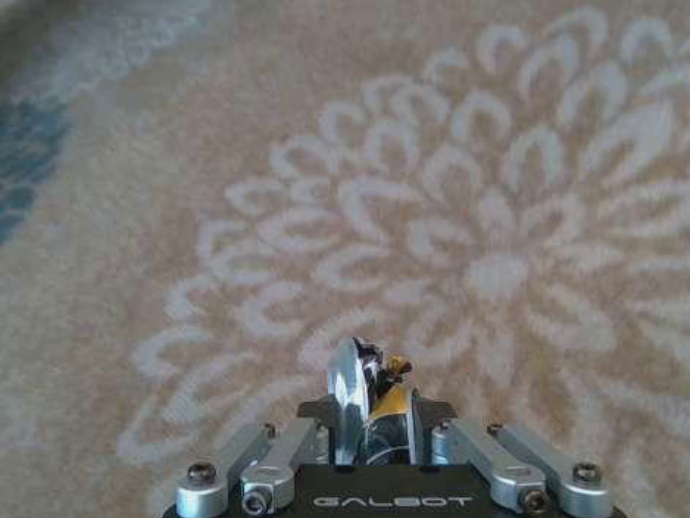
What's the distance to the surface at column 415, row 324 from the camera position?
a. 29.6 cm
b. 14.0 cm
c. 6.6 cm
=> a
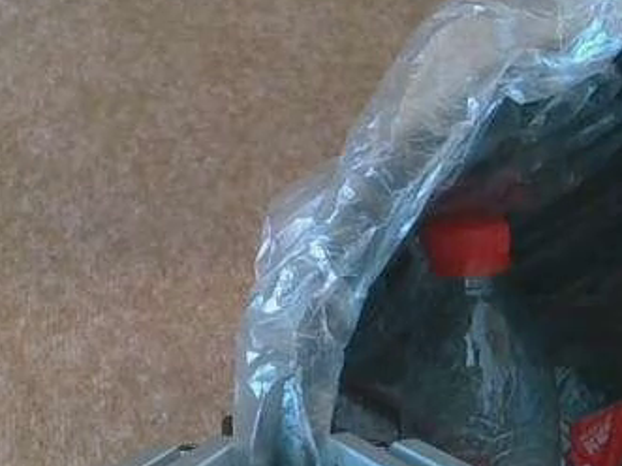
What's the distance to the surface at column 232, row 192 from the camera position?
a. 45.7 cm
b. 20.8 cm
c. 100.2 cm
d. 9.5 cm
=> a
